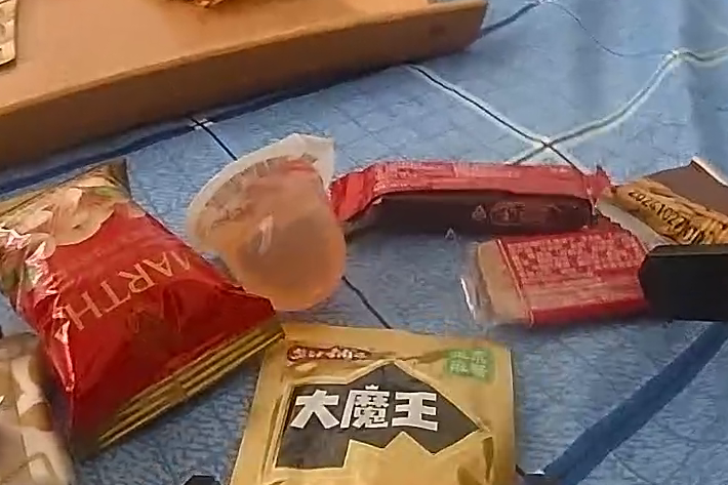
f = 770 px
(1) Starting from the centre of the picture, which direction leads away from the brown snack pack, left or right?
Solution: left
(2) Would the left-right distance between the jelly cup and the brown snack pack start shrinking if the jelly cup rolled toward the right of the picture?
Solution: yes
(3) Taking min over x of the image's centre point and the red bag at column 132, row 308, which would be picked, the object or the centre?
Solution: the object
(4) If the arm reached for the image centre instead of the red bag at column 132, row 308, which way would it be off from the red bag at column 132, row 308, right or left?
Solution: right
(5) Which direction would be a mistaken instruction for sliding from the jelly cup over to the red bar in this image, right or left?
Solution: left
